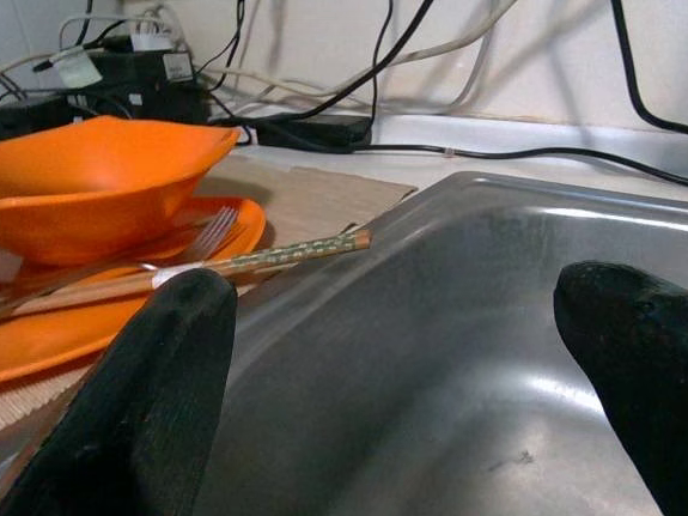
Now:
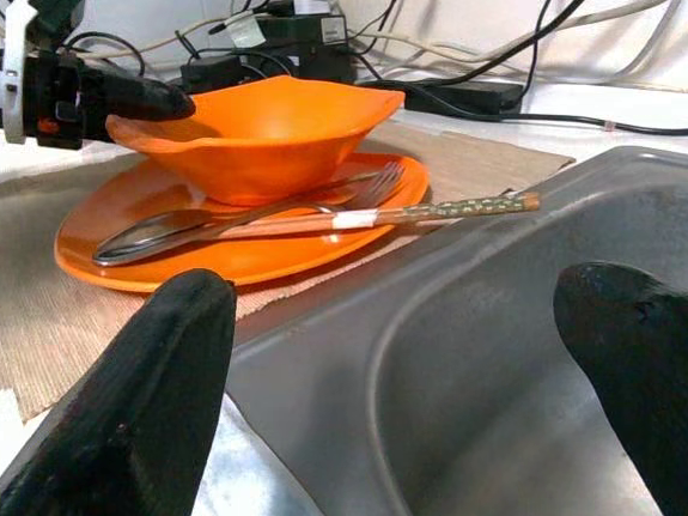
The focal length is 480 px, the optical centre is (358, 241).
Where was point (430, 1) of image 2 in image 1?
[275, 37]
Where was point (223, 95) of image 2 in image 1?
[32, 143]
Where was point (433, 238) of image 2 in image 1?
[269, 286]
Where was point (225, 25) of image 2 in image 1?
[51, 63]
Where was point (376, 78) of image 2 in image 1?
[228, 115]
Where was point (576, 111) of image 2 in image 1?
[419, 141]
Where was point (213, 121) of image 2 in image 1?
[21, 174]
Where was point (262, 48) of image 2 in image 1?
[98, 87]
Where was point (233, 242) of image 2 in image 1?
[33, 317]
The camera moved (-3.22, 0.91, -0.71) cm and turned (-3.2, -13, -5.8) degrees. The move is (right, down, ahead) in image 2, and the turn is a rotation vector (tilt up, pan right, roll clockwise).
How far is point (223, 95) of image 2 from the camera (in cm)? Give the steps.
Match in image 1: (32, 143)
Lens distortion: small
Corrected for the turn = (32, 143) rotated by (3.2, 13, 5.8) degrees = (180, 103)
Disparity in x = 180 − 223 = -43 px
Pixels from centre = 180 − 358 = -178 px
Depth = (focal length × move right − pixels from centre × move ahead) / disparity = (480 × (-3.22) − (-178) × (-0.71)) / (-43) = (-1545.6 − 126.38) / (-43) = -1671.98 / (-43) = 38.9 cm
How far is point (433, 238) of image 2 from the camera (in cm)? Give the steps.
Match in image 1: (269, 286)
Lens distortion: small
Corrected for the turn = (269, 286) rotated by (3.2, 13, 5.8) degrees = (376, 255)
Disparity in x = 376 − 433 = -57 px
Pixels from centre = 376 − 358 = 18 px
Depth = (focal length × move right − pixels from centre × move ahead) / disparity = (480 × (-3.22) − 18 × (-0.71)) / (-57) = (-1545.6 − (-12.78)) / (-57) = -1532.82 / (-57) = 26.9 cm
